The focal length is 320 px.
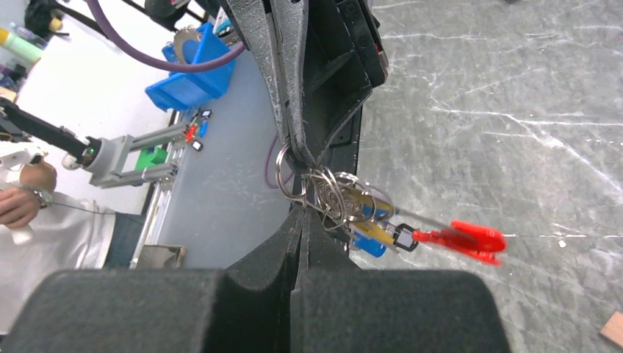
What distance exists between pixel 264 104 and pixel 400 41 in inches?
12.44

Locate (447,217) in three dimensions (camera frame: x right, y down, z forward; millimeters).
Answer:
(169, 55, 413)

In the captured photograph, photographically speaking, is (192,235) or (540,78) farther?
(192,235)

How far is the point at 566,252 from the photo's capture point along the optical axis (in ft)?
1.095

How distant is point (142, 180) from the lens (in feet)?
2.828

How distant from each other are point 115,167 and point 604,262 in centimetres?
108.6

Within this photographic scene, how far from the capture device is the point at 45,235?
871mm

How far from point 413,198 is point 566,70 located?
25.1 centimetres

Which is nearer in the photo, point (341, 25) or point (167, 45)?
point (341, 25)

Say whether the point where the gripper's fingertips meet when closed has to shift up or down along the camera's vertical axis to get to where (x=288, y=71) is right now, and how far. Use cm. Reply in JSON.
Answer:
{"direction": "up", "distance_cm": 6.4}

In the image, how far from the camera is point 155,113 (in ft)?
8.073

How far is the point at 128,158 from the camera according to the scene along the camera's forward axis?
3.282 feet

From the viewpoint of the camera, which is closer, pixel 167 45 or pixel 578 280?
pixel 578 280

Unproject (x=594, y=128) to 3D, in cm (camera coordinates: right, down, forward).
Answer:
(32.0, -5.4, 36.3)

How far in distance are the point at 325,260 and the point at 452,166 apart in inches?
15.68

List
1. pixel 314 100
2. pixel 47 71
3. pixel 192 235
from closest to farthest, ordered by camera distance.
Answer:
pixel 314 100, pixel 192 235, pixel 47 71

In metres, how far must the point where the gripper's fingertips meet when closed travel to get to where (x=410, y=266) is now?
0.311

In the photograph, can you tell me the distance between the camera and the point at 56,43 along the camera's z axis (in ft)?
6.379

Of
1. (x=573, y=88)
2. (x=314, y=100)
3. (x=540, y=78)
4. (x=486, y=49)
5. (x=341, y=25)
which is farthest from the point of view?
(x=486, y=49)

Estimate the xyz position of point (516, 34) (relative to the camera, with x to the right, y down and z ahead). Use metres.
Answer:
(0.291, -0.204, 0.459)

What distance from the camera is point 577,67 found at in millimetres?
399

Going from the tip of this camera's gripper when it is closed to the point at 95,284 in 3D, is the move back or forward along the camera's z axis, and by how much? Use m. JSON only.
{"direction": "back", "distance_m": 0.117}

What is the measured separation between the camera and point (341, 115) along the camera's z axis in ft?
0.546

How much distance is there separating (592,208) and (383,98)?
0.322m

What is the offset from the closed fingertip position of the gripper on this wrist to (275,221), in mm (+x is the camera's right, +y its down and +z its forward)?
(-67, 64, 415)

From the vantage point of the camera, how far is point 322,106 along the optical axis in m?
0.152

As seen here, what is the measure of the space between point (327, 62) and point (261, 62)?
4.0cm
